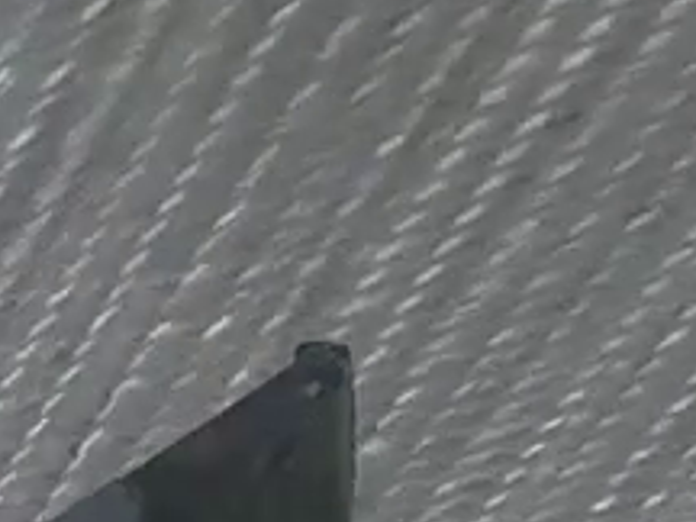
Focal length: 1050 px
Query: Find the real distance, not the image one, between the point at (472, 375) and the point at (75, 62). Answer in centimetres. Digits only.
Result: 7.3
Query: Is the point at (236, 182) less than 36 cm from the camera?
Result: Yes
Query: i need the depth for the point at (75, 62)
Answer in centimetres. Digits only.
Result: 15.0
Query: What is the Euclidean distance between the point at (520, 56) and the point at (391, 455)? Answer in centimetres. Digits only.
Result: 6.5
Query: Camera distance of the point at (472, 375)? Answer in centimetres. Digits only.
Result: 16.0
